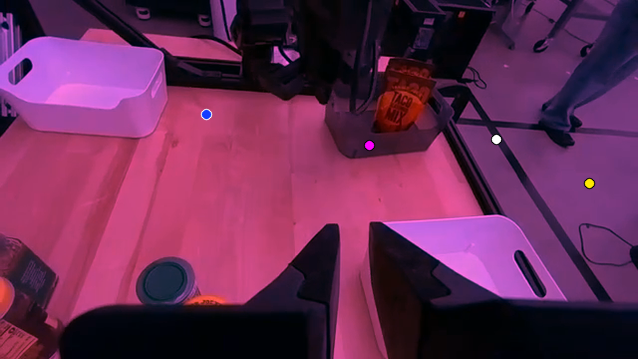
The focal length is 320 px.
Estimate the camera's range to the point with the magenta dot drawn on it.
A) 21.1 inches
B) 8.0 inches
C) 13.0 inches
A
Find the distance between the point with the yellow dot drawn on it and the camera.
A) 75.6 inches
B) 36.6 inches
A
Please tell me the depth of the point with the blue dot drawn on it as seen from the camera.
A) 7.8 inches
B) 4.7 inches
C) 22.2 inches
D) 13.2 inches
C
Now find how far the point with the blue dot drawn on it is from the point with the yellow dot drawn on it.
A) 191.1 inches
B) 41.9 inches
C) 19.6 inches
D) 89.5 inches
D
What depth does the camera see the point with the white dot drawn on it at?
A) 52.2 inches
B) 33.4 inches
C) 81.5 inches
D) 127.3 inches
C
